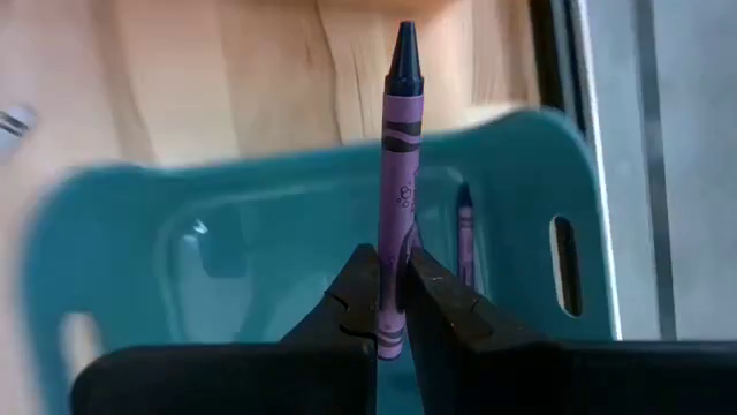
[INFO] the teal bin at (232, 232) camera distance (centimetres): 19.3
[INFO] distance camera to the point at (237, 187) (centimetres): 17.8
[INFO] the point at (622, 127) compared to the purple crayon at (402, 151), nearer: purple crayon at (402, 151)
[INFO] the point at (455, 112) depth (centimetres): 22.3
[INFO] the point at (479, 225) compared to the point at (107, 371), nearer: point at (107, 371)
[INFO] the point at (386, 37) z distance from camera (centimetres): 21.1
